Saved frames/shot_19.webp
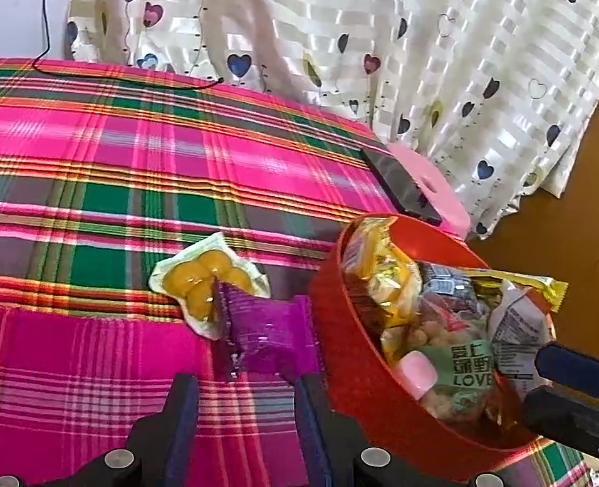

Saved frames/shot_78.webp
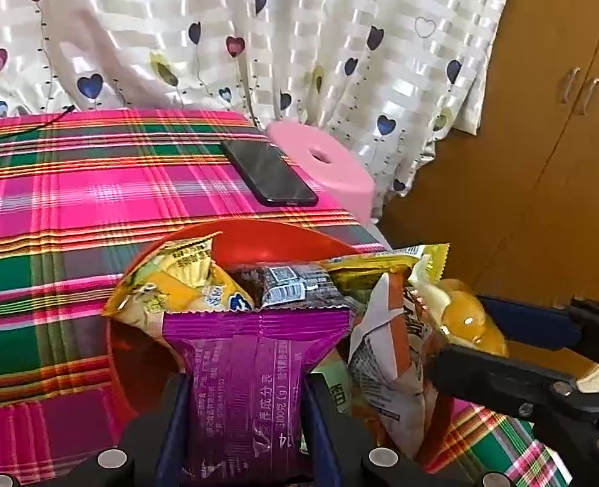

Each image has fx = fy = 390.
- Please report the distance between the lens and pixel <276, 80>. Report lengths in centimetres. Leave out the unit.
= 78.3
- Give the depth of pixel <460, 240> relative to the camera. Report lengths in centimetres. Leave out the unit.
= 101.1
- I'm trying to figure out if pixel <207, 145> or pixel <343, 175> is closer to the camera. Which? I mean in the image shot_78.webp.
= pixel <207, 145>
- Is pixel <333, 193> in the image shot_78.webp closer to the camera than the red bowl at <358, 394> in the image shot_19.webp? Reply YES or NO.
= NO
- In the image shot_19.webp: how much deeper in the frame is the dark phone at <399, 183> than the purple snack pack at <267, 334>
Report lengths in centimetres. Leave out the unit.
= 33.2
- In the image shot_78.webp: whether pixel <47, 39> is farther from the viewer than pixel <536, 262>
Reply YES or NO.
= NO
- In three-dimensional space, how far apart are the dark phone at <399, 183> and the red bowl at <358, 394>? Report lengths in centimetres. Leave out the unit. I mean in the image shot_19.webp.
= 38.4
